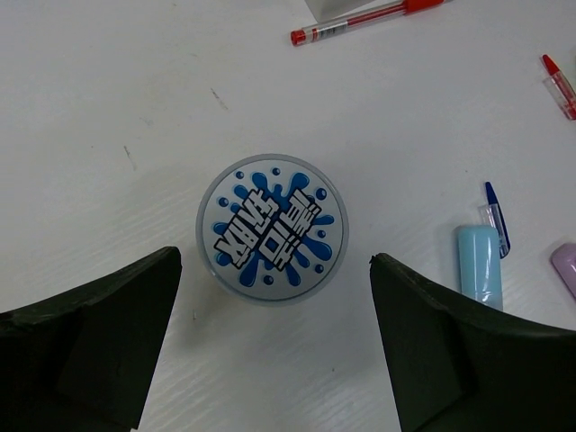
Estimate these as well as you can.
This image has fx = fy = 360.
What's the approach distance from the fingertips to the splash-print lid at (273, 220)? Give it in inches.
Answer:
0.4 inches
